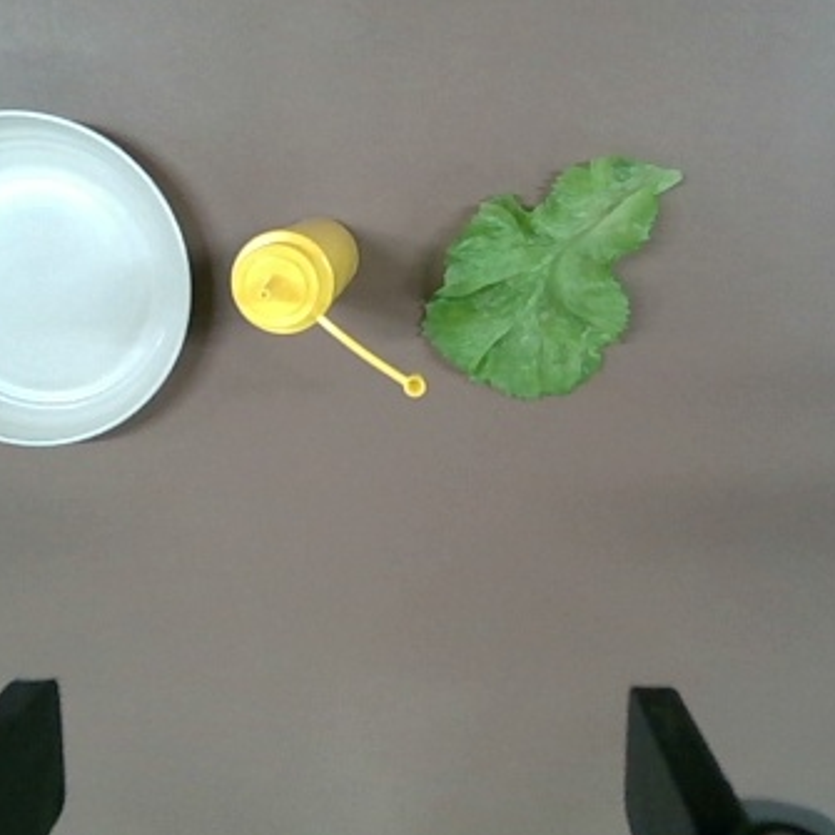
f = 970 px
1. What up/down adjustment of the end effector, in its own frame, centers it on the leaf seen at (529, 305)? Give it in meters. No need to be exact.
The TCP, moving up or down in the gripper's own frame to center on the leaf seen at (529, 305), needs to go 0.04 m up.
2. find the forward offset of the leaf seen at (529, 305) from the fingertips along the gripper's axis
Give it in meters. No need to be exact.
Around 0.42 m to go.
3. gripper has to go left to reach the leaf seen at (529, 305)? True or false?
false
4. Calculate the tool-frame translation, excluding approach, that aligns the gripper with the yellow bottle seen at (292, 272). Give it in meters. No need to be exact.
It's 0.04 m to the left and 0.07 m up in the gripper's frame.
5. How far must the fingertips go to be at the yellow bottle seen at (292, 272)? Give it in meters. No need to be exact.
Something like 0.29 m.
